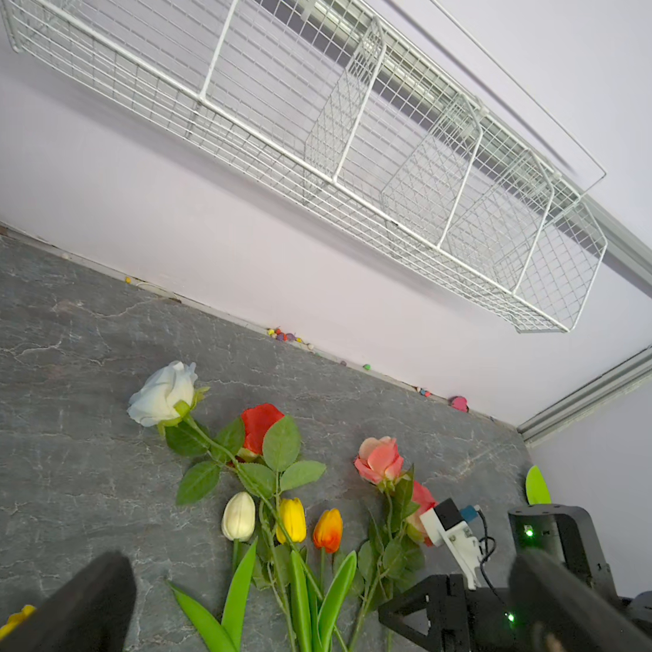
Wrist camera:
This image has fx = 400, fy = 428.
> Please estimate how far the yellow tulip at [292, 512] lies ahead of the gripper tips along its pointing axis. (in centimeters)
~25.8 cm
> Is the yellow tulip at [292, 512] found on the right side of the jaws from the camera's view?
nope
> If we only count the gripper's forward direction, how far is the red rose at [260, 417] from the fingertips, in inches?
~12.8 in
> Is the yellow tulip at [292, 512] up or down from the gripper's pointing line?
down
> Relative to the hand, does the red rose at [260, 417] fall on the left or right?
left
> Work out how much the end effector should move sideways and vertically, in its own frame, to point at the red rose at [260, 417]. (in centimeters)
left: 6.4 cm, down: 19.4 cm
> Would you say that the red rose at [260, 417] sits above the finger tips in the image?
yep
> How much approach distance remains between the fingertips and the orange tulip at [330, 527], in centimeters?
~26.2 cm
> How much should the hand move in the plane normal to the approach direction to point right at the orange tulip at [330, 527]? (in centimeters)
right: 2.0 cm, down: 29.7 cm
